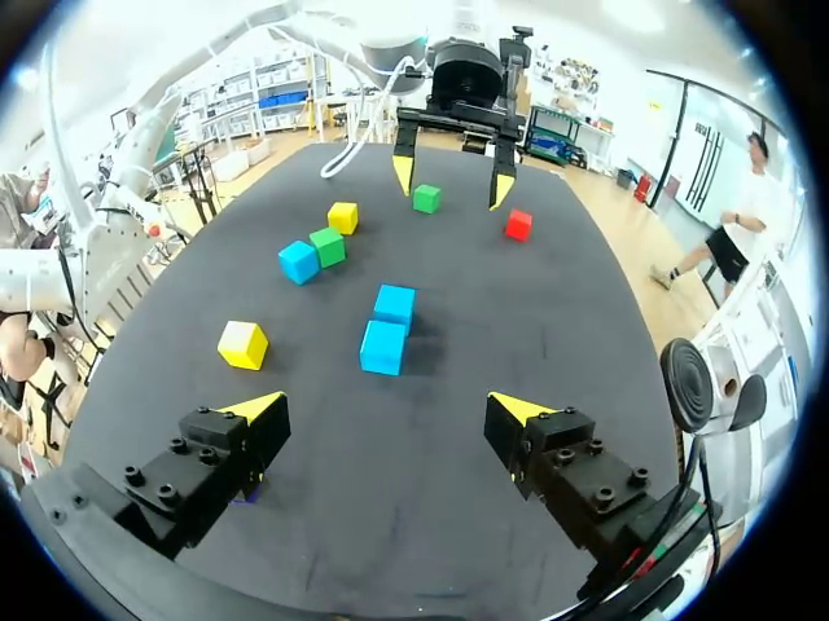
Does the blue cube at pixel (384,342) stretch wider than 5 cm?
nope
